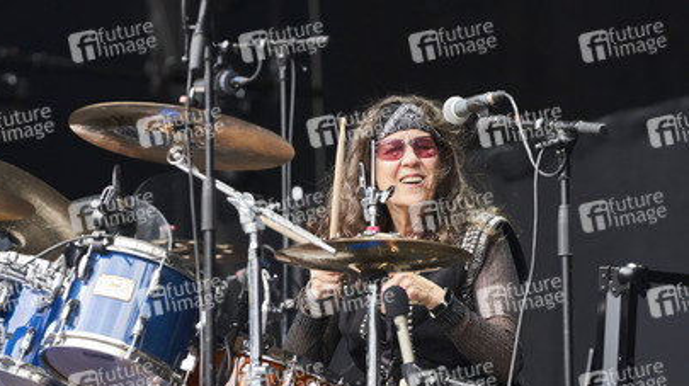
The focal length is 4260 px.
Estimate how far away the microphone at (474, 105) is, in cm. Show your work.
Edge pixels: (449, 123), (502, 90)
Real span parallel to the image plane ≈ 12.0 cm
Span in the image = √((502 - 449)² + (123 - 90)²) = 62 px
Distance = focal length · real span / span in the image = 4260 · 12.0 / 62 = 824.5 cm
